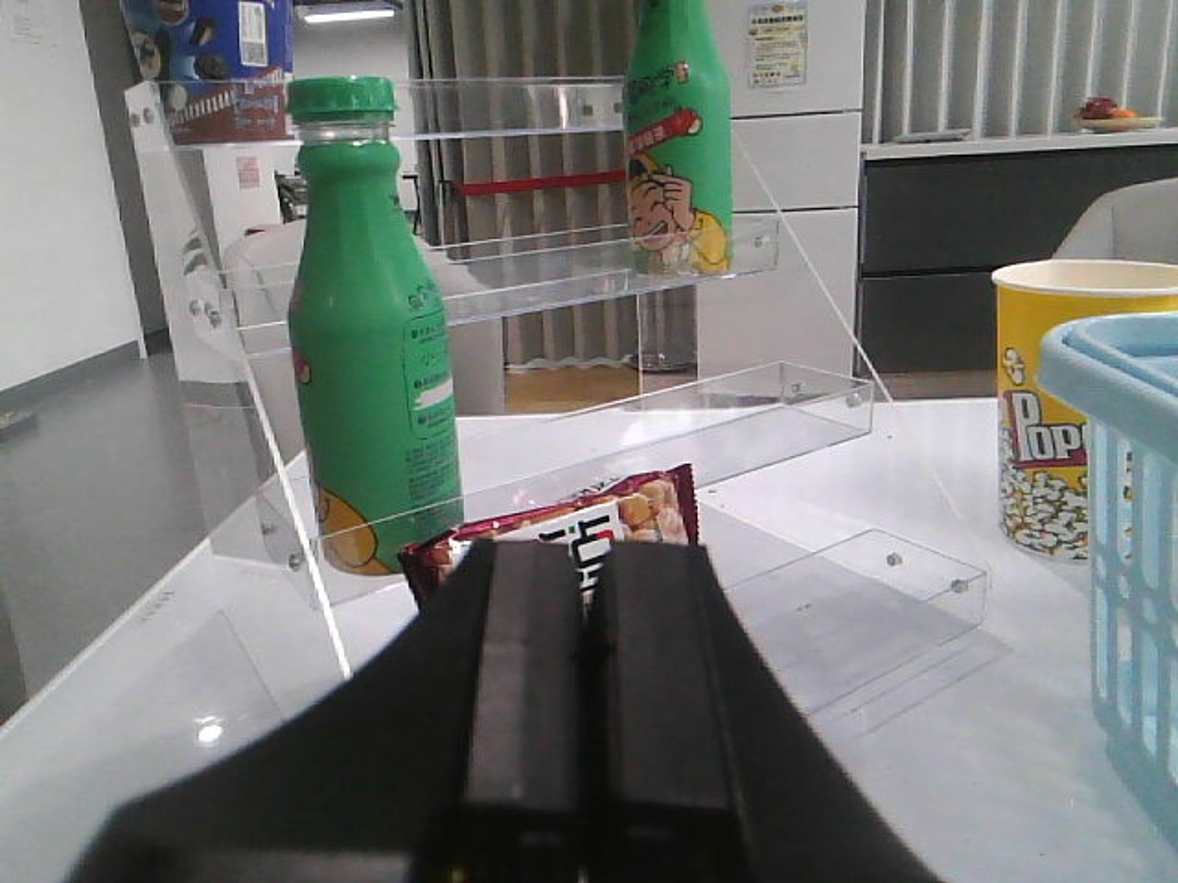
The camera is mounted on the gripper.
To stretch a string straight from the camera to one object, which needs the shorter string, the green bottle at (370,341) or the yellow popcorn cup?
the green bottle

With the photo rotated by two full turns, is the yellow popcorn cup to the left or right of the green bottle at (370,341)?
right

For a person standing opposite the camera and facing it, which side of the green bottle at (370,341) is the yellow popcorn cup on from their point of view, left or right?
left

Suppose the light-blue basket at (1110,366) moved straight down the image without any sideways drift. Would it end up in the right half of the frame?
yes

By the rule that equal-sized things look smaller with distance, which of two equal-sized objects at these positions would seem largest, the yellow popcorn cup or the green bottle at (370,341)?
the green bottle

